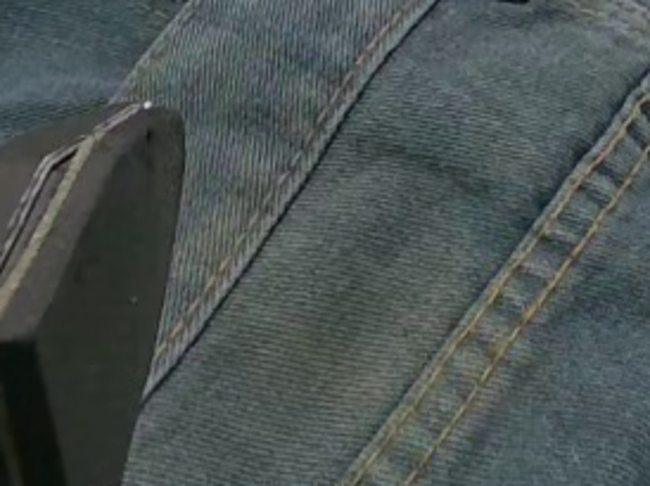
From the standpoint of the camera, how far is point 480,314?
0.202m

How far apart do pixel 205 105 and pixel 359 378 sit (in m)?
0.073

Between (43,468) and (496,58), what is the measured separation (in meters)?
0.184

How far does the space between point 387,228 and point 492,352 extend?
0.116 feet

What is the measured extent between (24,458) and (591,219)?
16.5cm

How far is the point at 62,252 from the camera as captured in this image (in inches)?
2.70

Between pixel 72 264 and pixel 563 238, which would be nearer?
pixel 72 264

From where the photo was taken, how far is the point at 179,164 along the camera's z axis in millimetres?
104

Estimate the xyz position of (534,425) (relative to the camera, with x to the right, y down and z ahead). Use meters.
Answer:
(0.042, 0.036, 0.190)

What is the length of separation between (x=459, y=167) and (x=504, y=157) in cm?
1.1

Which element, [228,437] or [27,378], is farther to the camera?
[228,437]

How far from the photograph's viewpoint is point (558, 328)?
0.656ft

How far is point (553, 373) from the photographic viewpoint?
0.640 ft

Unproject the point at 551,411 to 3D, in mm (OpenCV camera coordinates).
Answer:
(46, 34, 191)

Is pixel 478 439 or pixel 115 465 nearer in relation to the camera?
pixel 115 465

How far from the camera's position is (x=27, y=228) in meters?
0.070

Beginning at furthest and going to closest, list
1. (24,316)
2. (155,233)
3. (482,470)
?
(482,470) > (155,233) > (24,316)

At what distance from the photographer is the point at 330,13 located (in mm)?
228

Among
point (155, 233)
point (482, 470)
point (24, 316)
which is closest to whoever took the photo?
point (24, 316)

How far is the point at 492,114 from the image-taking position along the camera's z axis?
22.3 cm

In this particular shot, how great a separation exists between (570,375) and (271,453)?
0.206 ft

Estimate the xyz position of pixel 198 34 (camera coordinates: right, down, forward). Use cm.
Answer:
(-3.1, -5.1, 22.6)

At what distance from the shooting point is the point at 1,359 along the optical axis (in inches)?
2.50
